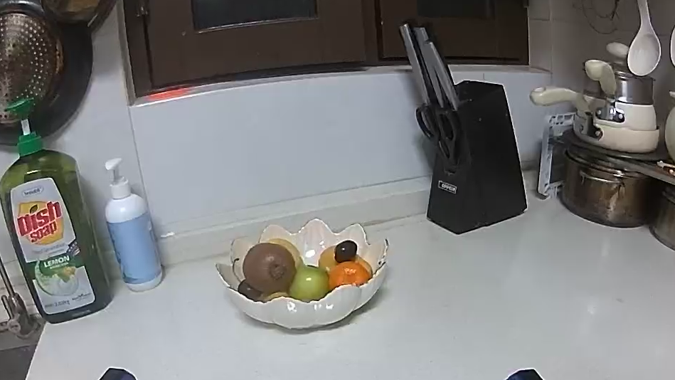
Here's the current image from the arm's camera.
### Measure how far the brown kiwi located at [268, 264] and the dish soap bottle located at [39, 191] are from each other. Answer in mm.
As the crow flies, the brown kiwi located at [268, 264] to the dish soap bottle located at [39, 191] is 296 mm.

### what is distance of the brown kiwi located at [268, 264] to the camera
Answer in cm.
The brown kiwi located at [268, 264] lies at roughly 46.3 cm from the camera.

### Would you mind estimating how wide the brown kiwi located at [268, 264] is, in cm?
The breadth of the brown kiwi located at [268, 264] is about 5.7 cm.

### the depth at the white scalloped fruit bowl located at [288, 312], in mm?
From where the picture was taken, the white scalloped fruit bowl located at [288, 312] is about 437 mm away.

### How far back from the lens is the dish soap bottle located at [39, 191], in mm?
The estimated depth of the dish soap bottle located at [39, 191] from the camera is 446 mm.

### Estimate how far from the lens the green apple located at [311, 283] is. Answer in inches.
The distance between the lens and the green apple located at [311, 283] is 19.0 in.

